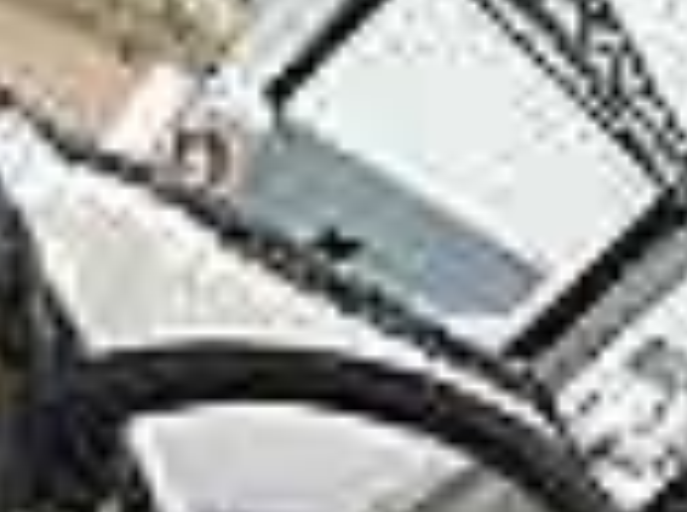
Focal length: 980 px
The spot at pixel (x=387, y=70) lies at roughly 102.2 centimeters from the camera.
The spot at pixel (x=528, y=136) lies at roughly 127.6 centimeters from the camera.
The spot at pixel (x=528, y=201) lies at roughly 138.9 centimeters from the camera.
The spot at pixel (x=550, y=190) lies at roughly 141.9 centimeters from the camera.
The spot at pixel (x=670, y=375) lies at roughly 276.1 centimeters from the camera.
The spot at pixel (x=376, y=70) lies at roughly 101.0 centimeters from the camera.
